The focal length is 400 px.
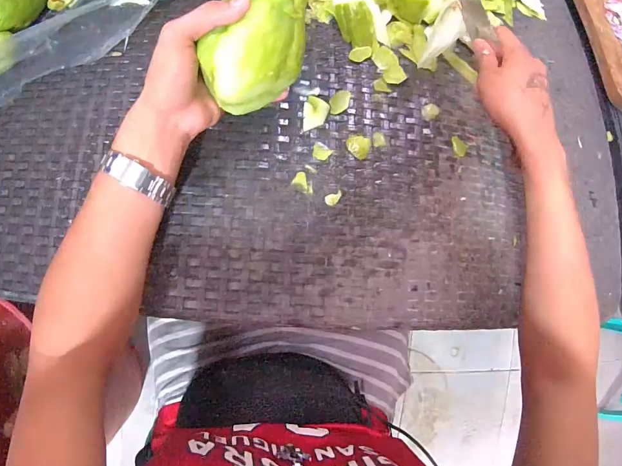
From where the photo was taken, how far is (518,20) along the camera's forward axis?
1.572 feet

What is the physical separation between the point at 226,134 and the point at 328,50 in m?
0.16

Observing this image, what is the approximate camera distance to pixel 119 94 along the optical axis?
1.227ft

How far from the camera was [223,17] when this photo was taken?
26.4cm

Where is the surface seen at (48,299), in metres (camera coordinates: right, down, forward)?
(-0.207, 0.053, 0.265)

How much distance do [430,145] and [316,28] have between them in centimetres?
18.6

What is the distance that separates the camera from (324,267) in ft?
1.24

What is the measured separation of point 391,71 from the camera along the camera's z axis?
0.42 meters

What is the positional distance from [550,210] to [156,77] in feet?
1.14

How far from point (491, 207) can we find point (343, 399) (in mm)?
299

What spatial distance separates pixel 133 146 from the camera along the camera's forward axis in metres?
0.29

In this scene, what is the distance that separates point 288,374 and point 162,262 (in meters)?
0.24

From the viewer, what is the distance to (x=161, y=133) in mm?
292

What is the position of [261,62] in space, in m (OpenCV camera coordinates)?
(-0.033, -0.127, 0.275)

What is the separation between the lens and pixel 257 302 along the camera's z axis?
0.36 m

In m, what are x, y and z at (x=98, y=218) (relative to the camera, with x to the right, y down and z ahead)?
(-0.163, -0.012, 0.278)

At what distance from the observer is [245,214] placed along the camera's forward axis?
373 mm
